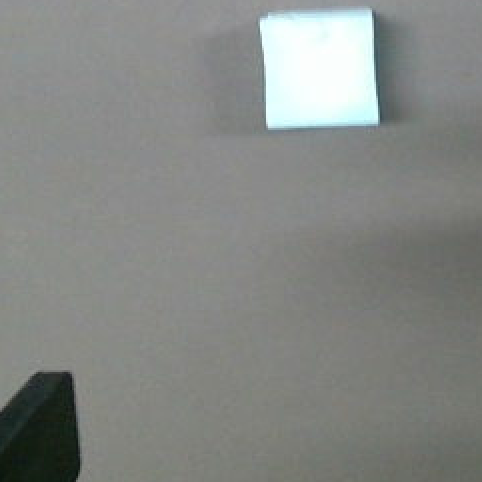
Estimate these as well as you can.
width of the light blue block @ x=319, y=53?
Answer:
Best guess: 6.0 cm.
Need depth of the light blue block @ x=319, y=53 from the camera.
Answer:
Somewhere near 43.0 cm.
